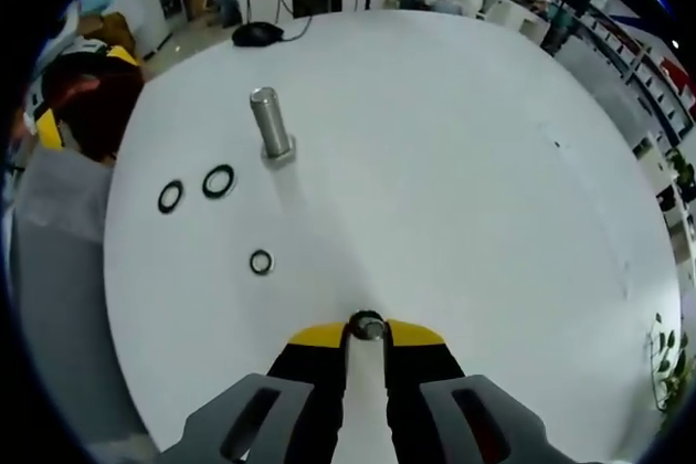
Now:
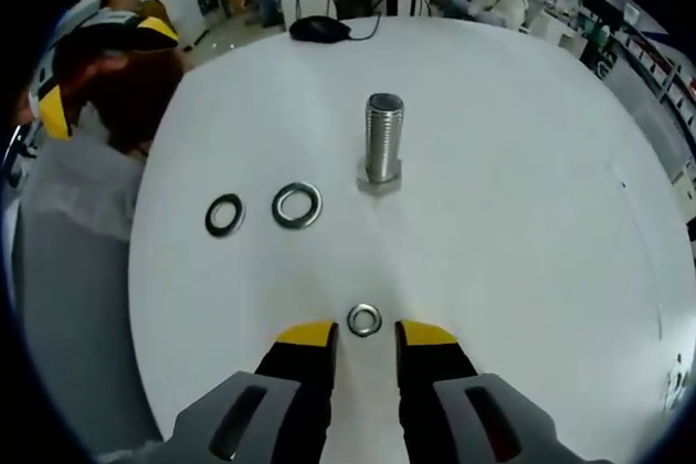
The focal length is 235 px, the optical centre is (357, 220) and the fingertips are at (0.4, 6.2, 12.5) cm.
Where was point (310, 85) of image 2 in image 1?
[242, 86]
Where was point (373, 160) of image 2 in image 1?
[269, 144]
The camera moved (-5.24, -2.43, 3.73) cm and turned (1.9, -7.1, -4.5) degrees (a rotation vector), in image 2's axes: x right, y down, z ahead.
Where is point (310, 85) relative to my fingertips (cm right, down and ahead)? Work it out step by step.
Same point in image 1: (242, 86)
Lens distortion: too large to triangulate
Depth by eye ≈ 22.2 cm
Right of the camera ≈ -5.1 cm
Down from the camera ≈ -14.7 cm
Offset = (right, down, depth) - fingertips = (-5.1, -14.7, 22.2) - (0.4, 6.2, 12.5) = (-5.5, -20.9, 9.7) cm
Would closing now pinch that exact spot? no
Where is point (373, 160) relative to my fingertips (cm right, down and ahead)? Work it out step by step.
Same point in image 1: (269, 144)
Lens distortion: too large to triangulate
Depth by eye ≈ 13.5 cm
Right of the camera = (x - centre x) · depth / focal length = (373 - 357) · 13.5 / 235 = 0.9 cm
Down from the camera = (y - centre y) · depth / focal length = (160 - 220) · 13.5 / 235 = -3.4 cm
Offset = (right, down, depth) - fingertips = (0.9, -3.4, 13.5) - (0.4, 6.2, 12.5) = (0.5, -9.6, 1.0) cm
Would closing now pinch that exact spot? no
